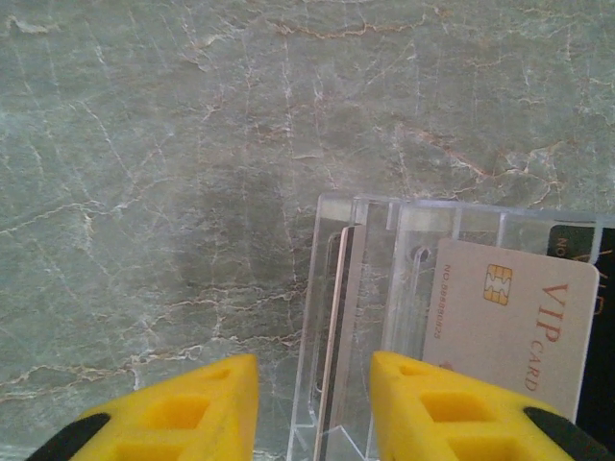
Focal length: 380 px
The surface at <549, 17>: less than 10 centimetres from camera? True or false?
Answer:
False
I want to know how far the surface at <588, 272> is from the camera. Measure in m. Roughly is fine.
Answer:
Roughly 0.09 metres
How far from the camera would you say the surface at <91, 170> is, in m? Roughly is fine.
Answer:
Roughly 0.14 metres
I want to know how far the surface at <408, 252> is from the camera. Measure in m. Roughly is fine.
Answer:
Roughly 0.16 metres
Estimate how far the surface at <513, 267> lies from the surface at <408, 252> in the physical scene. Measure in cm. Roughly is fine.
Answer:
Roughly 5 centimetres
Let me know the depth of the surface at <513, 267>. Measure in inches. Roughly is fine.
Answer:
Roughly 4 inches
